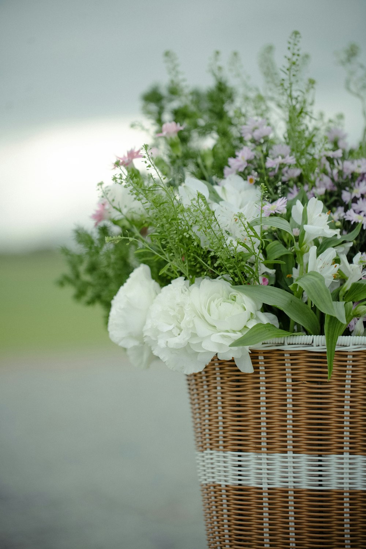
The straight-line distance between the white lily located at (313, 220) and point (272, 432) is 0.165 m.
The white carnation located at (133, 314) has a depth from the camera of 0.535 m.
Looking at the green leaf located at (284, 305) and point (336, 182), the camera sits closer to the green leaf located at (284, 305).
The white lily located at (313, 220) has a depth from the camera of 0.496 m.
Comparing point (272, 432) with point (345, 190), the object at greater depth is point (345, 190).
